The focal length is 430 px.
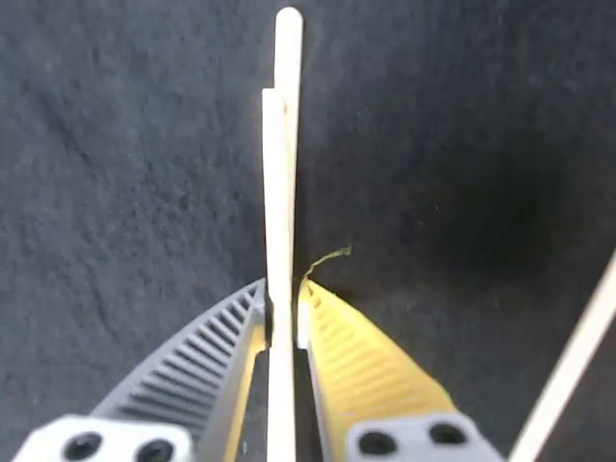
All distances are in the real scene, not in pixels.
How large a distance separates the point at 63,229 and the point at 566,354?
0.168 m

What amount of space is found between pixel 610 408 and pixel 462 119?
0.118m

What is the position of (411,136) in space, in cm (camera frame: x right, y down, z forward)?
(3.0, -2.7, 12.4)

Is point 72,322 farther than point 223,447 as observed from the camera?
Yes

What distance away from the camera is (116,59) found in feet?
0.385

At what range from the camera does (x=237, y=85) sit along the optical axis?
0.119m

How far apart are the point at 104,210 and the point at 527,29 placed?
0.424 feet

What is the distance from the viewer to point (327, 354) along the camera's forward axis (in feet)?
0.337

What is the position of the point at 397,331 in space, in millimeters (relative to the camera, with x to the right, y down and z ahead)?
(30, 34, 146)

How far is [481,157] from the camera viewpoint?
12.6cm

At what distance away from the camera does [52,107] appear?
0.400 ft

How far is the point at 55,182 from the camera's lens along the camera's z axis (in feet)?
0.424

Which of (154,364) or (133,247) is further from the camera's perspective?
(133,247)

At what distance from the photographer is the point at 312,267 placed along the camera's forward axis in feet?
0.457

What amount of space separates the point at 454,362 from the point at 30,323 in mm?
144

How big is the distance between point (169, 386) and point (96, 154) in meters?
0.073

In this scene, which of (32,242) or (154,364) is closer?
(154,364)

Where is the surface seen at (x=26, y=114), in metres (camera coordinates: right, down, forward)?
(-0.079, -0.033, 0.123)

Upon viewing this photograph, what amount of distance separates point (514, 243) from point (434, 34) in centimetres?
6.6

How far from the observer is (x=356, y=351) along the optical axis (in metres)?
0.103

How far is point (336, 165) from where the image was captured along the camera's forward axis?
12.8cm
